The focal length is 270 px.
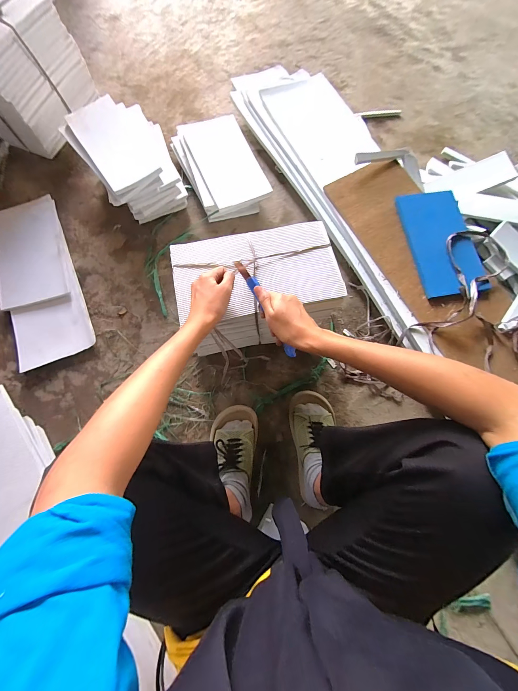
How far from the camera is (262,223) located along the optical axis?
765mm

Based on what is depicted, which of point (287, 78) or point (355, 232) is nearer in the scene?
point (355, 232)

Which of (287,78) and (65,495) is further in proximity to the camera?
(287,78)

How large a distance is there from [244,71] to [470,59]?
2.826 ft

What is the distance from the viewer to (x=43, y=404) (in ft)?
2.044

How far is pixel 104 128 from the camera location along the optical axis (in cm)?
70.4

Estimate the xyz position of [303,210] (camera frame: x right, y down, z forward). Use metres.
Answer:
(0.127, -0.386, 0.764)

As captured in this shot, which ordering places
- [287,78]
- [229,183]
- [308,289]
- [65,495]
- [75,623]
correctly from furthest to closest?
[287,78], [229,183], [308,289], [65,495], [75,623]

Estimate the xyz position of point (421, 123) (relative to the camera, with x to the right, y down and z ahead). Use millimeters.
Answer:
(530, -723, 873)

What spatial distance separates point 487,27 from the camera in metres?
1.059

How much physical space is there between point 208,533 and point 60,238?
0.788m

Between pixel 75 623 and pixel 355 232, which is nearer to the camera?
pixel 75 623

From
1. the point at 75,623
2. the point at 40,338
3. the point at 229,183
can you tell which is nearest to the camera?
the point at 75,623

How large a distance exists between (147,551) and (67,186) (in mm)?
944

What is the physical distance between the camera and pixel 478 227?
66.6 cm

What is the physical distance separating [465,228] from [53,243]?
3.431ft

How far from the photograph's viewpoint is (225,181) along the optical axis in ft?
2.311

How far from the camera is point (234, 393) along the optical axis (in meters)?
0.646

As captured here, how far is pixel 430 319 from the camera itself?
0.636m

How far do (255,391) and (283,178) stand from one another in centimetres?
62.7

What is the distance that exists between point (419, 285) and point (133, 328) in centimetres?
70.6

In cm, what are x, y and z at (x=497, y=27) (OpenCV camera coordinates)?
(93.8, -125.1, 105.3)

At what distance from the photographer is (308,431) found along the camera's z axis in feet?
1.873
